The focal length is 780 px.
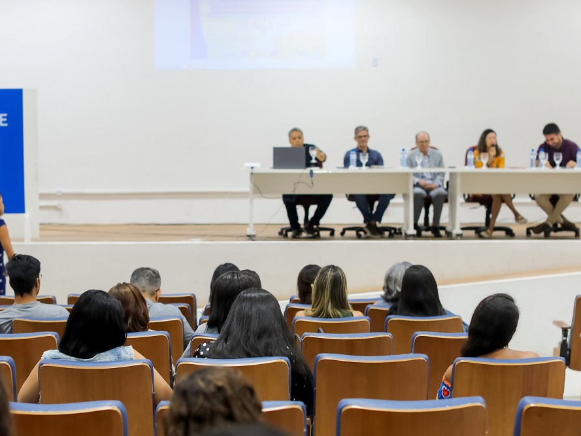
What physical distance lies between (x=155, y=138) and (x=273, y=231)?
2.34 m

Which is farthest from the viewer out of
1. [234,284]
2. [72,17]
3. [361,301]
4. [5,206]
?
[72,17]

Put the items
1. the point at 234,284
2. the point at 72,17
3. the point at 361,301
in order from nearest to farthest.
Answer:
the point at 234,284 < the point at 361,301 < the point at 72,17

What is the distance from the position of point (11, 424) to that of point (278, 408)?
69cm

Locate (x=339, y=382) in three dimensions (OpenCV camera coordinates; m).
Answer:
(0.18, 0.59, 2.79)

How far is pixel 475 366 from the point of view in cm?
273

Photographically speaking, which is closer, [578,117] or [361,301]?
[361,301]

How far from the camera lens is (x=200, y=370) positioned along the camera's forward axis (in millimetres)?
1673

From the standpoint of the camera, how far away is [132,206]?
10.8 m

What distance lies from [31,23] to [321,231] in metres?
4.98

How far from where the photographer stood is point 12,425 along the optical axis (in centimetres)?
168

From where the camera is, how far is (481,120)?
10880 mm

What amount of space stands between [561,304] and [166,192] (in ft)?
18.6

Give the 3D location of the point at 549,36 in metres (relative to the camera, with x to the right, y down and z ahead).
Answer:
(3.51, -2.45, 10.96)

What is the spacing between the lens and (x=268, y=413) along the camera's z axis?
2.02m

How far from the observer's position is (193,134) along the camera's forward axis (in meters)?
10.7

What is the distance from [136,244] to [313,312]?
11.3 ft

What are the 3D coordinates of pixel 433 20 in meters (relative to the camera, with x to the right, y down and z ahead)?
(1.93, -2.66, 10.85)

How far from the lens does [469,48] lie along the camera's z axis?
10891mm

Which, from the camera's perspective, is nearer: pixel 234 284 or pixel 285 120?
pixel 234 284

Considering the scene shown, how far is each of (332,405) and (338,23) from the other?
8610 millimetres

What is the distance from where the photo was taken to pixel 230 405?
1.59 m

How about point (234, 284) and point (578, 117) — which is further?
point (578, 117)
